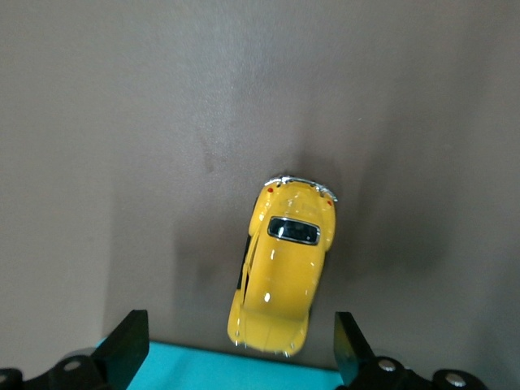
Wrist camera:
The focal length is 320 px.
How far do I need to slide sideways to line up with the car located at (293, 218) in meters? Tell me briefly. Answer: 0.025 m to the right or so.
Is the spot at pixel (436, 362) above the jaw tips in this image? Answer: No.
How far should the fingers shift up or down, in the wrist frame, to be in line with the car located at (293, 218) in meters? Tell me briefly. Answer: 0.054 m up in the wrist view.
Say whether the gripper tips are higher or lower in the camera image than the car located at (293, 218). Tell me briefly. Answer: The gripper tips are lower in the camera image.
